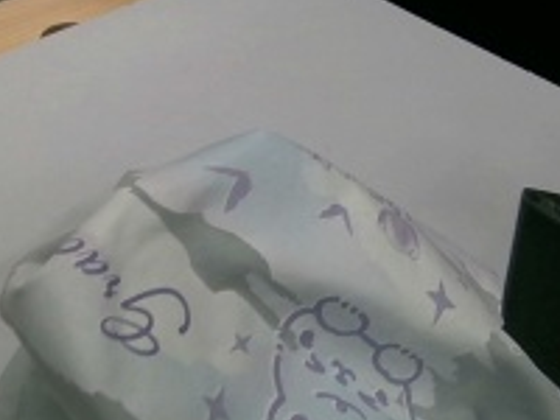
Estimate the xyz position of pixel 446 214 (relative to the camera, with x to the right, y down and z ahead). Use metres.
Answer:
(0.100, 0.002, 0.396)

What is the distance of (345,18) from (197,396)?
433 mm

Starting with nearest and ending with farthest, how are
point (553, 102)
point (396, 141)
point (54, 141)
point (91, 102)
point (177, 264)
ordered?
point (177, 264), point (54, 141), point (91, 102), point (396, 141), point (553, 102)

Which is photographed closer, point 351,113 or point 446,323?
point 446,323

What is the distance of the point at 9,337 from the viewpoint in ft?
0.91

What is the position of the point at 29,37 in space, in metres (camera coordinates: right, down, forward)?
(-0.207, -0.143, 0.471)

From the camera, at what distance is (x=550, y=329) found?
0.10m

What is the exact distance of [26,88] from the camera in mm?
399

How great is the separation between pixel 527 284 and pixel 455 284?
135 millimetres

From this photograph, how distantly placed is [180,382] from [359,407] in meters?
0.07

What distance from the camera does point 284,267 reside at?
0.21 meters

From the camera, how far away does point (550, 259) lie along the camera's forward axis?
95 mm

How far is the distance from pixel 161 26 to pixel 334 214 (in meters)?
0.32

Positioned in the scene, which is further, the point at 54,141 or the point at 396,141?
the point at 396,141

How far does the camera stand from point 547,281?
96 mm

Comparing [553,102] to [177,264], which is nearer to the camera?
[177,264]

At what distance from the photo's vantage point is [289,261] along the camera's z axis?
209 mm

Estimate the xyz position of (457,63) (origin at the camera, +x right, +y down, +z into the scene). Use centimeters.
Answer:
(14.2, -12.1, 52.0)

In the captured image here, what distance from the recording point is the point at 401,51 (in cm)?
51.7

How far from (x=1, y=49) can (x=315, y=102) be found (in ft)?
0.83

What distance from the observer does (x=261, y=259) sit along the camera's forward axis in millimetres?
206

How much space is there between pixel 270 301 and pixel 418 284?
0.178ft

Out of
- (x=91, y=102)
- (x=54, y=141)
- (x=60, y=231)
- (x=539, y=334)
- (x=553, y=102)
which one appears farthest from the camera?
(x=553, y=102)
